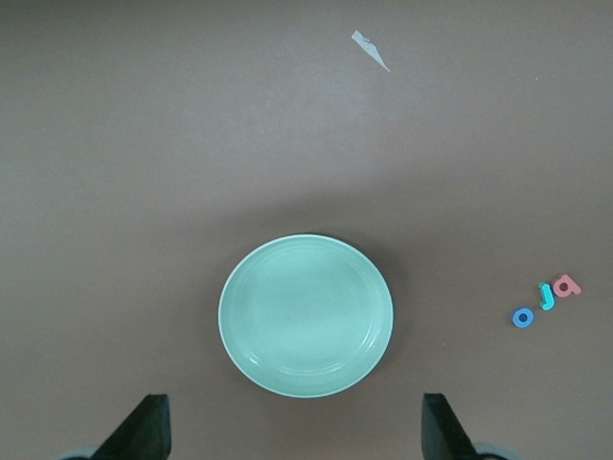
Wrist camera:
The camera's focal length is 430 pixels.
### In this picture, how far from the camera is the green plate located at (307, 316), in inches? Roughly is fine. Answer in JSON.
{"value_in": 20}

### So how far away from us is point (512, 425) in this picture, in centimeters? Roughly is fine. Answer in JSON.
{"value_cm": 53}

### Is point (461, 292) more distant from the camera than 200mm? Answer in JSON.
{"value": true}

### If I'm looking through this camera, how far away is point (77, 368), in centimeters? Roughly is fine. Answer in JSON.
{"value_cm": 53}

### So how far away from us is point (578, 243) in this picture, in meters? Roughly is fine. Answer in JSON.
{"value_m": 0.49}

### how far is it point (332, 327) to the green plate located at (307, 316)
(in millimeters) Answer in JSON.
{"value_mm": 33}

